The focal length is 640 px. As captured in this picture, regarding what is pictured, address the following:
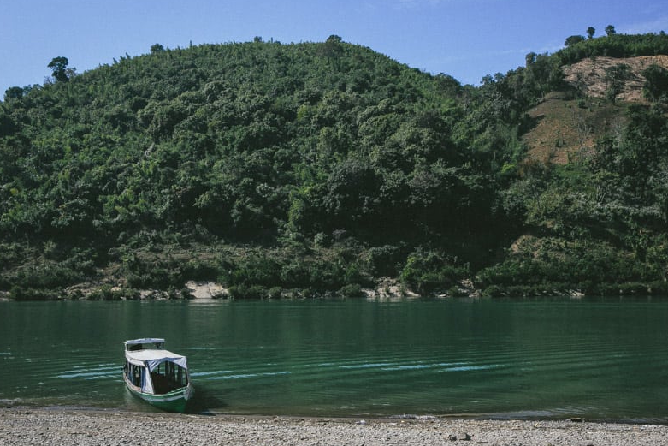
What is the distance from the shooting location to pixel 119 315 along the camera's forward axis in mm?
64224

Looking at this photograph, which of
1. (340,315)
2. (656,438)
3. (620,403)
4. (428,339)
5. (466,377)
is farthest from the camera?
(340,315)

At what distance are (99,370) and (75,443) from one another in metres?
16.4

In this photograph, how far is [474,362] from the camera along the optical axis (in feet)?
116

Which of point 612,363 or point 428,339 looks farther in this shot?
point 428,339

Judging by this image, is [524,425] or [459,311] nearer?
[524,425]

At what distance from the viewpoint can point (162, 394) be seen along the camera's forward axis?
25.6 meters

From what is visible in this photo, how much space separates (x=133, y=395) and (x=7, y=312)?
50520mm

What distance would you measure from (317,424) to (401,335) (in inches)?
1029

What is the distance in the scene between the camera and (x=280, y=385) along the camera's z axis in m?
29.3

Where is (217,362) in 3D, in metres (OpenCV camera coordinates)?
(-6.59, 7.92, 36.04)

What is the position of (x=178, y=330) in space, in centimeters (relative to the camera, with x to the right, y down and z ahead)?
(-1242, 863, 5088)

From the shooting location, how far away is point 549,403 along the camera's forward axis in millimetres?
25060

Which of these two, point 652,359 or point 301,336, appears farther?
point 301,336

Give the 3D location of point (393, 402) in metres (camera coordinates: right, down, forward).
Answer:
(2.40, 7.31, 25.67)

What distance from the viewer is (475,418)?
900 inches

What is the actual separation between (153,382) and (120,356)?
13614mm

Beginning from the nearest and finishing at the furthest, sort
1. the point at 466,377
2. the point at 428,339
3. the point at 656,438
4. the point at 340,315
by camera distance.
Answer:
the point at 656,438 → the point at 466,377 → the point at 428,339 → the point at 340,315

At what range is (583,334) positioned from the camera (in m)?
46.2

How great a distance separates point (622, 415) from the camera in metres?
23.0

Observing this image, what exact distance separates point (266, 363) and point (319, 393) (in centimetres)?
837

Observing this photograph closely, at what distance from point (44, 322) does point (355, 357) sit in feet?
115

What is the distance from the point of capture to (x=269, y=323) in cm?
5667
